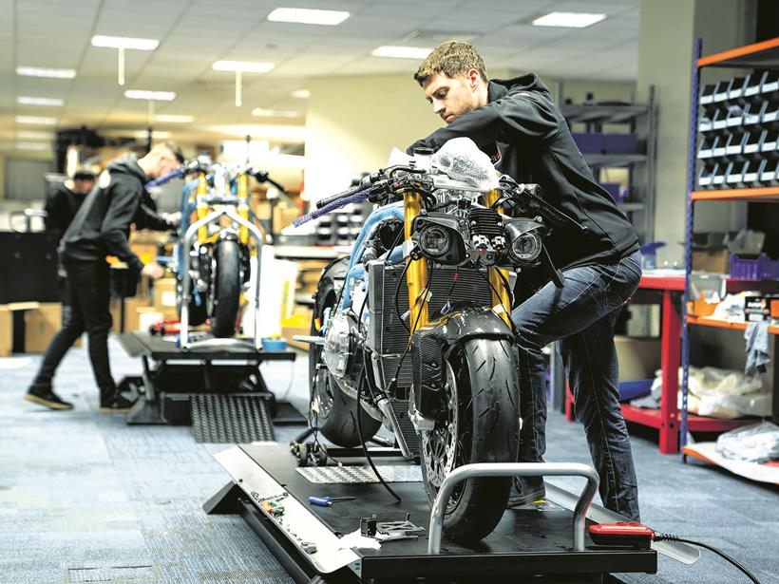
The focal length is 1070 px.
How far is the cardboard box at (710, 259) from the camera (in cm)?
635.2
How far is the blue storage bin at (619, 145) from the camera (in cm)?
782.4
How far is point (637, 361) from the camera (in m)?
6.20
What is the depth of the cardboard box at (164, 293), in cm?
1155.5
